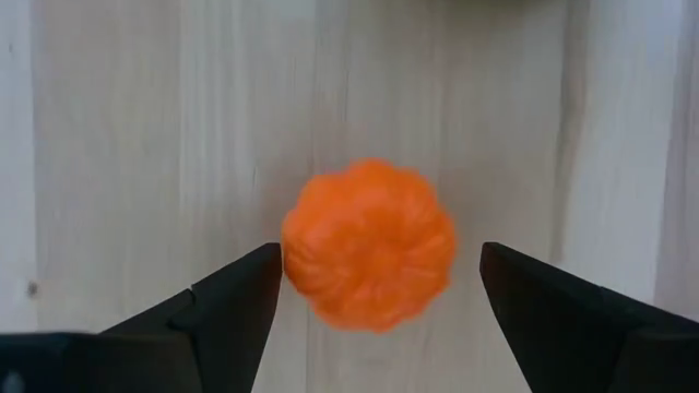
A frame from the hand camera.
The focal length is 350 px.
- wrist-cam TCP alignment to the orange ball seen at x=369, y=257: 5 mm left and 8 mm up
